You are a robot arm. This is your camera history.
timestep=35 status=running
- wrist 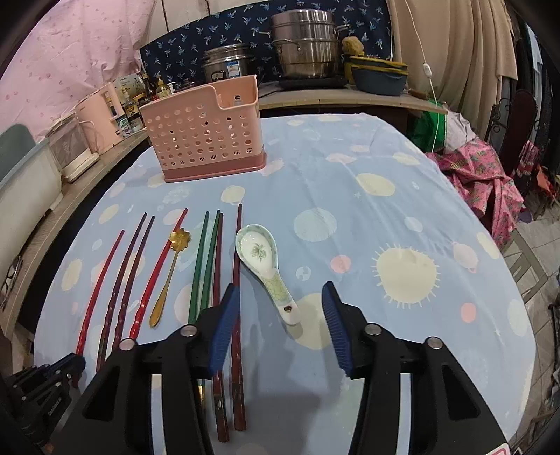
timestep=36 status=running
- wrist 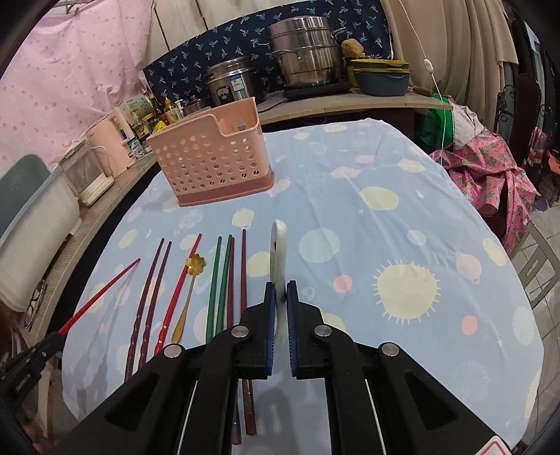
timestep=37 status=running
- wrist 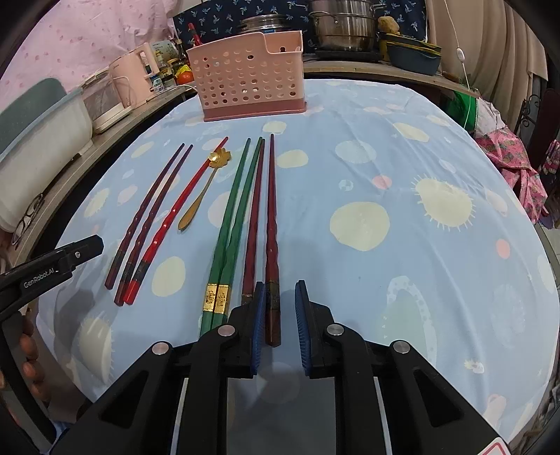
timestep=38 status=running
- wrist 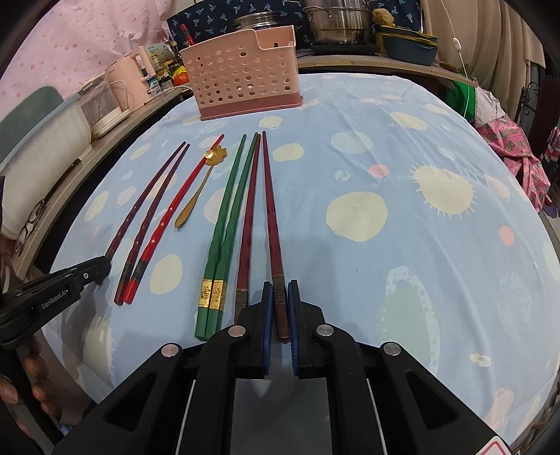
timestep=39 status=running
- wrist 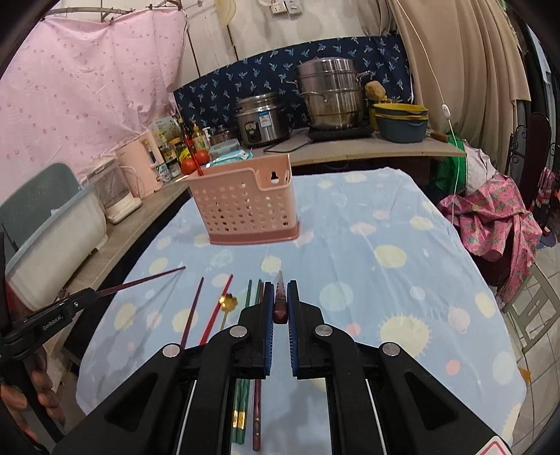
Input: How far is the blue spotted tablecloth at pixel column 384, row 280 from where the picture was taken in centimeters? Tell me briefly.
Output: Looks like 27.8cm.
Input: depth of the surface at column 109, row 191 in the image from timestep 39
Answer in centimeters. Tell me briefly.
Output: 68.0cm from the camera.
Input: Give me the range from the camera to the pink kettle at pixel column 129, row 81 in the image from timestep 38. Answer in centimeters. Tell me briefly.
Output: Maybe 48.8cm.
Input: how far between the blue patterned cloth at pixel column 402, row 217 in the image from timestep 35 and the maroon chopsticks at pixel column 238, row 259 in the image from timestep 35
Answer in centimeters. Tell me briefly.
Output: Just about 18.7cm.
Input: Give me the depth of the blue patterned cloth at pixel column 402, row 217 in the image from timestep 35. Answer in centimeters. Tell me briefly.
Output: Maybe 22.3cm.
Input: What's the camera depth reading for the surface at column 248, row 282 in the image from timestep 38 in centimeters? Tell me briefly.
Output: It's 13.6cm away.
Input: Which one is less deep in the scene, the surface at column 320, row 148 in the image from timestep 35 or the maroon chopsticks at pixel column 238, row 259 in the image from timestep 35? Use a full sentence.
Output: That would be the maroon chopsticks at pixel column 238, row 259 in the image from timestep 35.
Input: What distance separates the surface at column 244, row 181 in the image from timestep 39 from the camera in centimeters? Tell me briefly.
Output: About 34.3cm.
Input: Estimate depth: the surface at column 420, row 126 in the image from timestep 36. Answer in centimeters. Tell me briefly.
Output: Looks like 69.3cm.
